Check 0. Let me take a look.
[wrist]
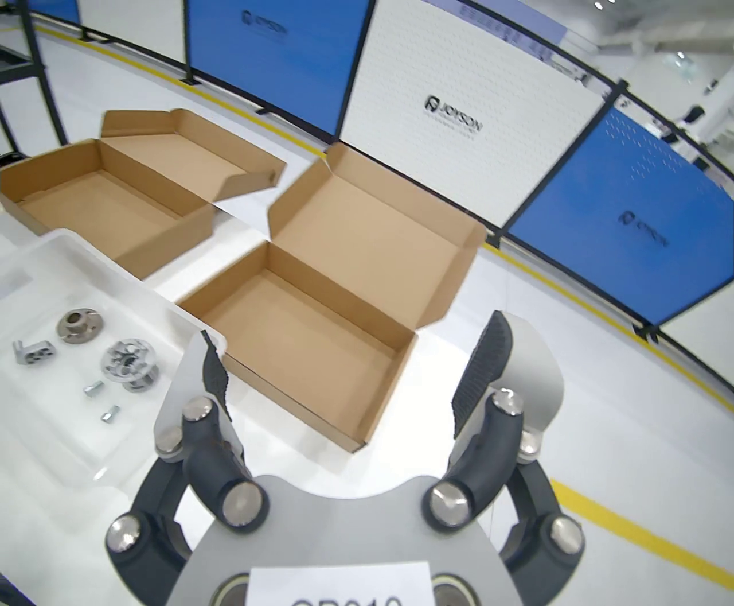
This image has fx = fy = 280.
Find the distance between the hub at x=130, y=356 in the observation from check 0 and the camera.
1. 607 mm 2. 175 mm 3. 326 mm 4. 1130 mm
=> 3
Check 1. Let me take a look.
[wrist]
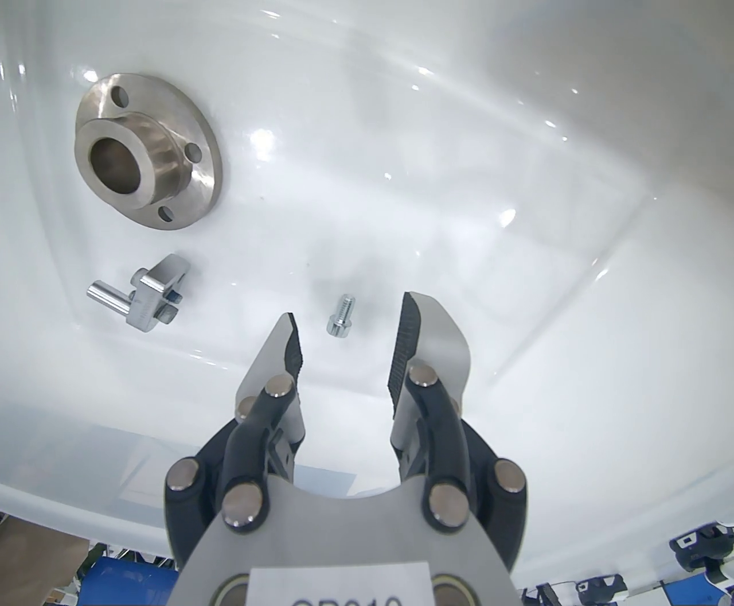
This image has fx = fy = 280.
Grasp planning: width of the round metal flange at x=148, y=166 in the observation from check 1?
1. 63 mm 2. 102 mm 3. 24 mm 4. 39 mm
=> 1
